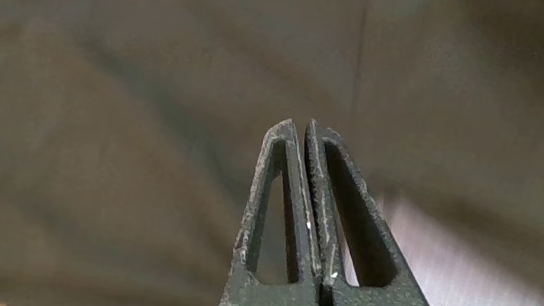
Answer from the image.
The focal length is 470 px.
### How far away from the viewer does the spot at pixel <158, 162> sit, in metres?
0.304 metres

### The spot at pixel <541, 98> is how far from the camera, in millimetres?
224 millimetres

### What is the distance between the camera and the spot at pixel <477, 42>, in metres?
0.227 metres

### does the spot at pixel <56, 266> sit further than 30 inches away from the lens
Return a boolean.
false

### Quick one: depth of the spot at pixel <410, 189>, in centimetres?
24.9 centimetres

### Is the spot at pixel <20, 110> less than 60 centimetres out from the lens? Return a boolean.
true

